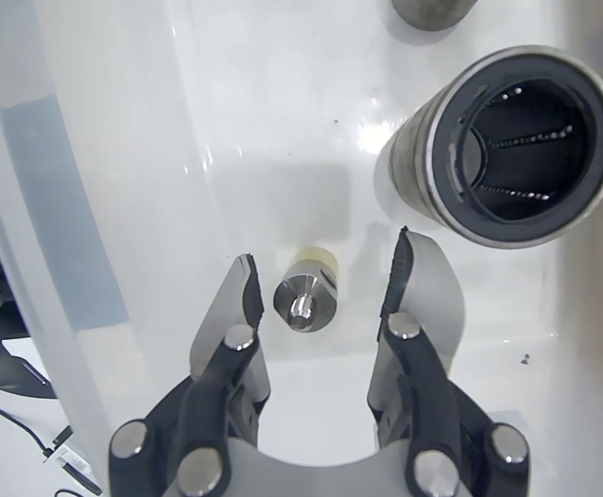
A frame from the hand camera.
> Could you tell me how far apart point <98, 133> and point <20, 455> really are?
136.2 centimetres
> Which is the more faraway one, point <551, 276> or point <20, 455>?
point <20, 455>
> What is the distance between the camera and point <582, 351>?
14.2 centimetres
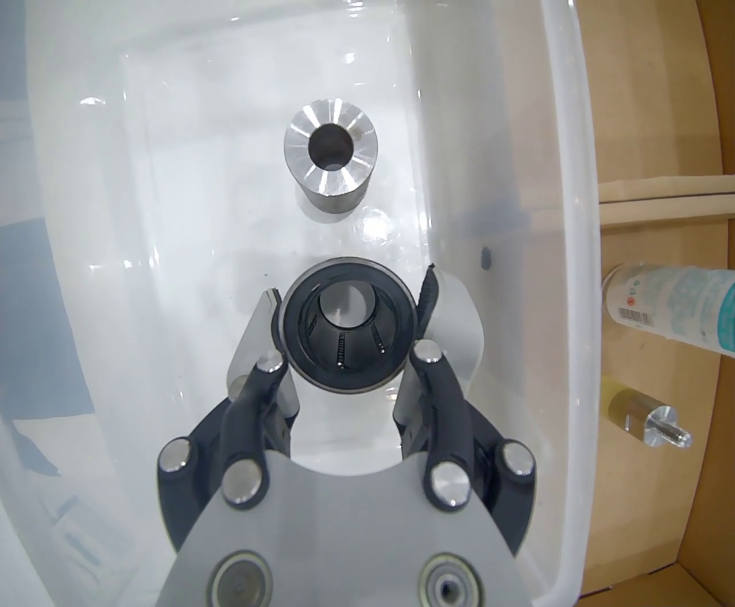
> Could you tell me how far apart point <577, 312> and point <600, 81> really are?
17.7 centimetres
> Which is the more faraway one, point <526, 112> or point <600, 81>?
point <600, 81>
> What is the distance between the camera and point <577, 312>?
7.3 centimetres
